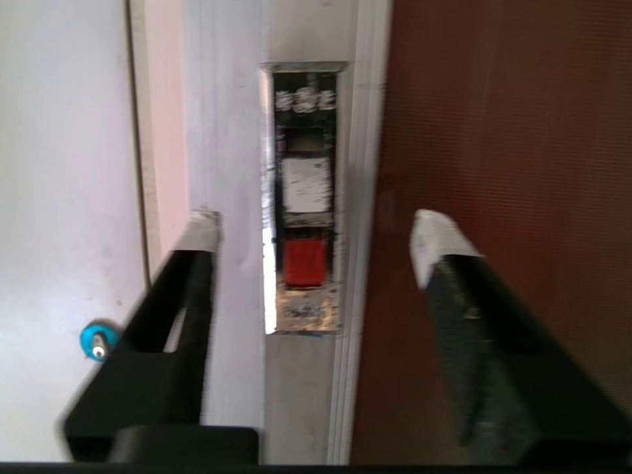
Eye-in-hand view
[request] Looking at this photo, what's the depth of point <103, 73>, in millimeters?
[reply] 363 mm
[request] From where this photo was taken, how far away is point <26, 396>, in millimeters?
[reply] 467 mm
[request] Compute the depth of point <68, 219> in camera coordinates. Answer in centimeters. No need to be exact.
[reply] 41 cm
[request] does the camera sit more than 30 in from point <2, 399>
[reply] no
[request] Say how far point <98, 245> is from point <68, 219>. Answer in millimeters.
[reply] 39 mm
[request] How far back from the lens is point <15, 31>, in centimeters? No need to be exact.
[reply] 35 cm
